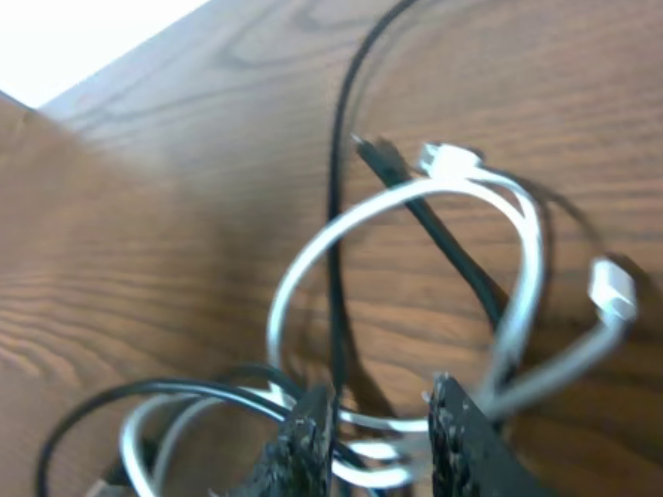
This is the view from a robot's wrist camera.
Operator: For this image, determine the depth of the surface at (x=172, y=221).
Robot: 30.8 centimeters
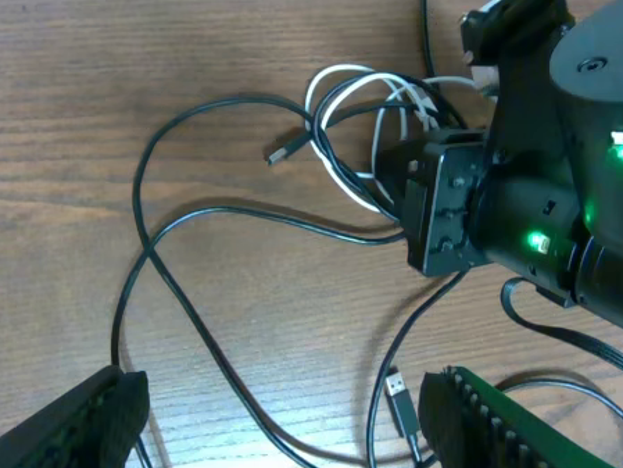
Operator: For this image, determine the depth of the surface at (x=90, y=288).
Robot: 27.2 centimeters
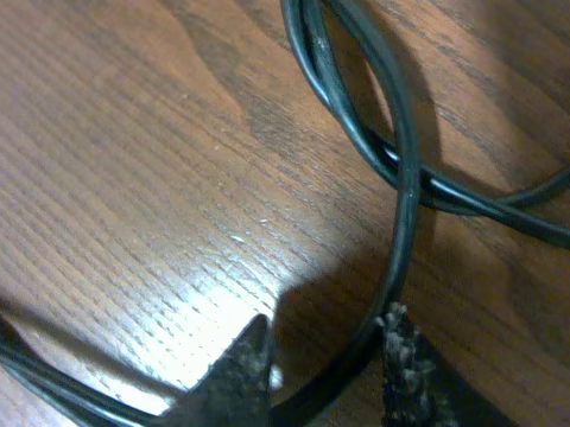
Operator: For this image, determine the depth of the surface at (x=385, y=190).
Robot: 9.6 centimeters
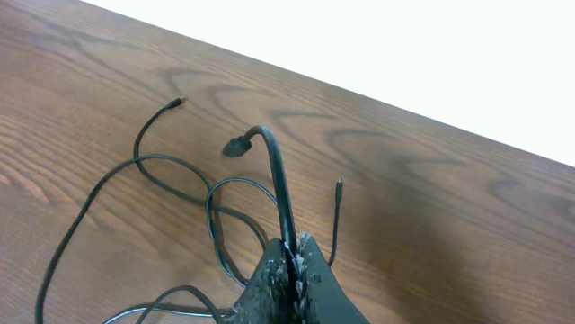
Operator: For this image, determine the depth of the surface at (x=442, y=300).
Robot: 33.3 centimeters
